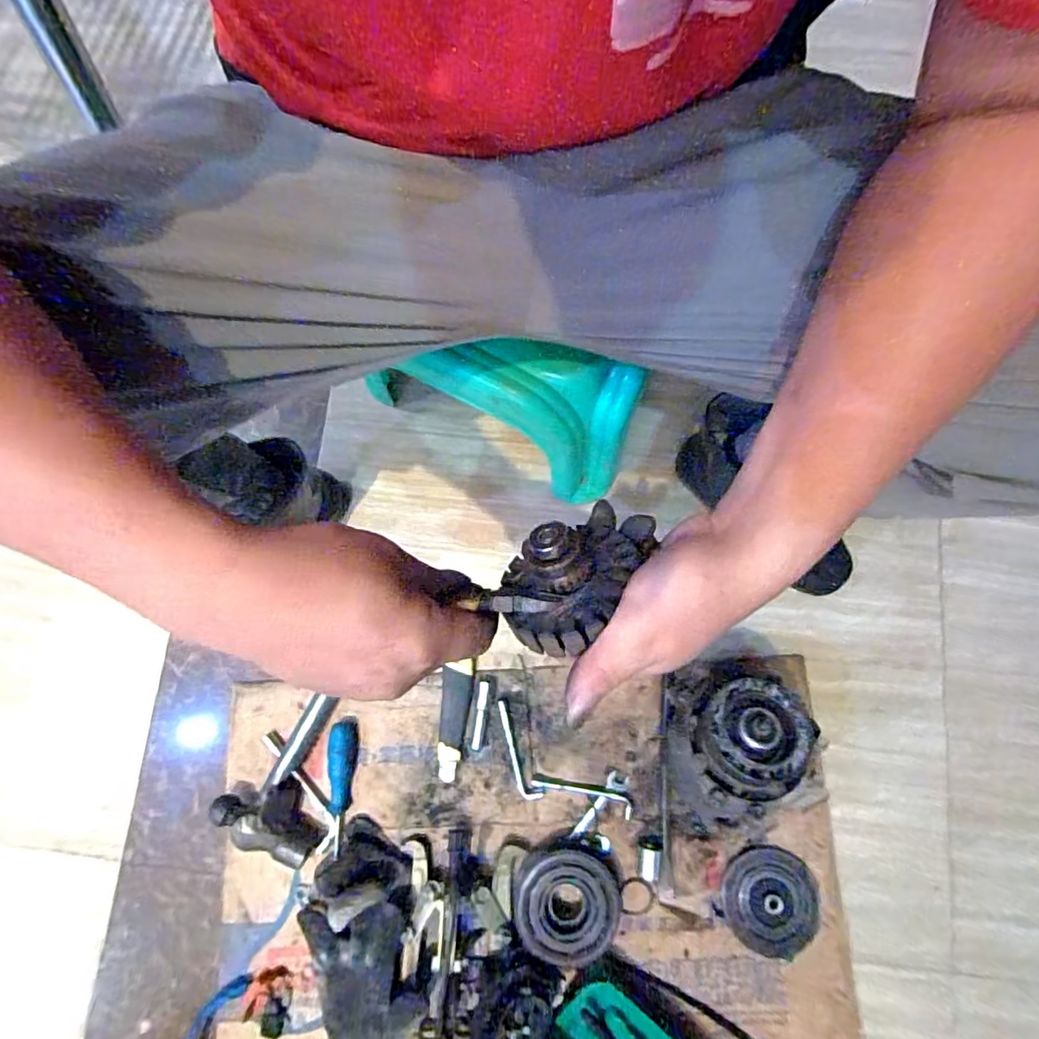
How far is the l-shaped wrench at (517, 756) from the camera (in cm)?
65.2
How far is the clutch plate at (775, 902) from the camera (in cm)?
62.2
